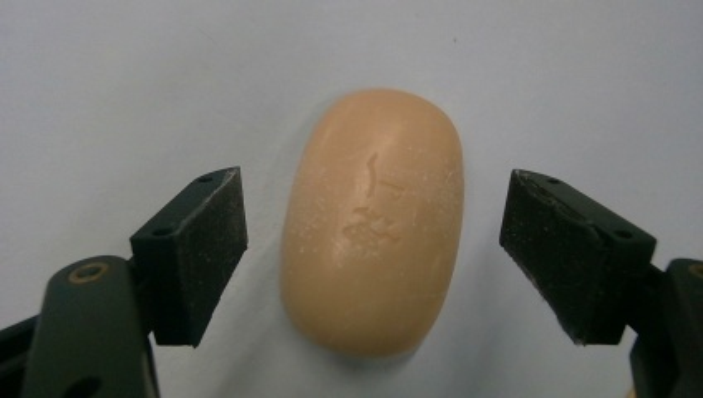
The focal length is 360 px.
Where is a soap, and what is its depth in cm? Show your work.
Pixel: (372, 228)
Opposite edges: (347, 354), (400, 91)
Span in the image = sqrt((400 - 347)**2 + (354 - 91)**2) = 268 px
Actual span ~ 8.9 cm
Depth = focal length * actual span / span in the image = 360 * 8.9 / 268 = 12.0 cm
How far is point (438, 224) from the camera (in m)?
0.113
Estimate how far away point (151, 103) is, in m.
0.147
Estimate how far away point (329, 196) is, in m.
0.114
